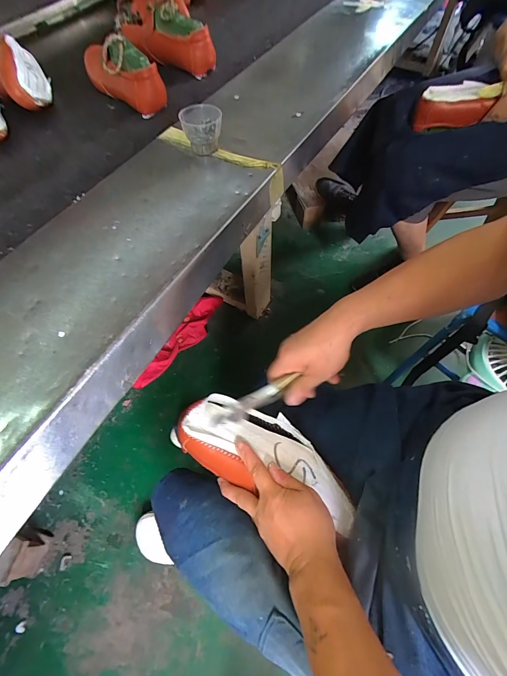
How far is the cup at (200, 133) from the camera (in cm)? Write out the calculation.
Edges: (200, 103), (200, 156)
Real span: about 8.3 cm
Apparent span = 156 - 103 = 53 px
Focal length: about 320 px
Distance = focal length * real span / apparent span = 320 * 8.3 / 53 = 50.1 cm
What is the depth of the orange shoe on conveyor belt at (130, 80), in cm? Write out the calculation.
Edges: (91, 44), (163, 108)
Real span: about 19.8 cm
Apparent span = sqrt((163 - 91)^2 + (108 - 44)^2) = 96 px
Distance = focal length * real span / apparent span = 320 * 19.8 / 96 = 66.0 cm
